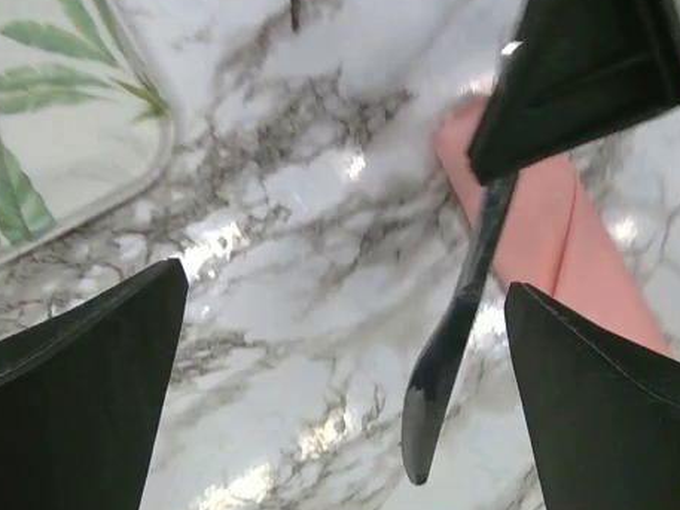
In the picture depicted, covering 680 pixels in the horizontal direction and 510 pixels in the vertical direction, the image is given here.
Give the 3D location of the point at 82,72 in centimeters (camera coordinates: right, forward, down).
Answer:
(-16.6, 37.4, -11.8)

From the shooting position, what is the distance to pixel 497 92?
233 mm

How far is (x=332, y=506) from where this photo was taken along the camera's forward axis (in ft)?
1.319

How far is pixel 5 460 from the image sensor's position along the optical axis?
8.2cm

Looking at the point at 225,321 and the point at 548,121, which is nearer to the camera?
the point at 548,121

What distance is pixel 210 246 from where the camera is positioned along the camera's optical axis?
390 millimetres

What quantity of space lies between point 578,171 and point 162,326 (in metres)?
0.348

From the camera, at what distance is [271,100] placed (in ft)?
1.295

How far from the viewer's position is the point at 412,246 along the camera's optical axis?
1.338ft

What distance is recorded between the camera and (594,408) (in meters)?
0.090

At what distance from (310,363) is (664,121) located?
0.325m

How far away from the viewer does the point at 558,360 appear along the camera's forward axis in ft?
0.350

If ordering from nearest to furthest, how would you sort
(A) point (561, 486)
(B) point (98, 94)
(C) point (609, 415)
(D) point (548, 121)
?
(C) point (609, 415) → (A) point (561, 486) → (D) point (548, 121) → (B) point (98, 94)

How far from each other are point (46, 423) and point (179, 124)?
1.058ft

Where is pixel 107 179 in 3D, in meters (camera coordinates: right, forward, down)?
(-0.149, 0.378, -0.049)

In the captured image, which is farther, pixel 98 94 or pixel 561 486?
pixel 98 94

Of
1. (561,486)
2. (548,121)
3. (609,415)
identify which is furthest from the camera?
(548,121)

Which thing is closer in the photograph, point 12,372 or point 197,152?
point 12,372

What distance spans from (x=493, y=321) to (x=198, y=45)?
280 mm

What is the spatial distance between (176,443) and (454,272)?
0.716 feet

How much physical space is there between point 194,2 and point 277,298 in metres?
0.208

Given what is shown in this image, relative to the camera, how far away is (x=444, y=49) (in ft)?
1.345

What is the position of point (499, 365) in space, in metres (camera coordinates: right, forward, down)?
(0.114, 0.417, 0.078)
